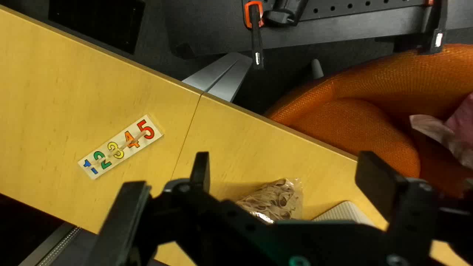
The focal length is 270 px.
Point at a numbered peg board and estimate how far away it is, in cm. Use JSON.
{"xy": [96, 169], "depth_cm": 60.5}
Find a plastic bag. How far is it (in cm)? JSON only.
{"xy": [273, 203], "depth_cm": 48.5}
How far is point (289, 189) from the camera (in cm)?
53.1
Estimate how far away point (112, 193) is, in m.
0.639
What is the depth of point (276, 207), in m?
0.476
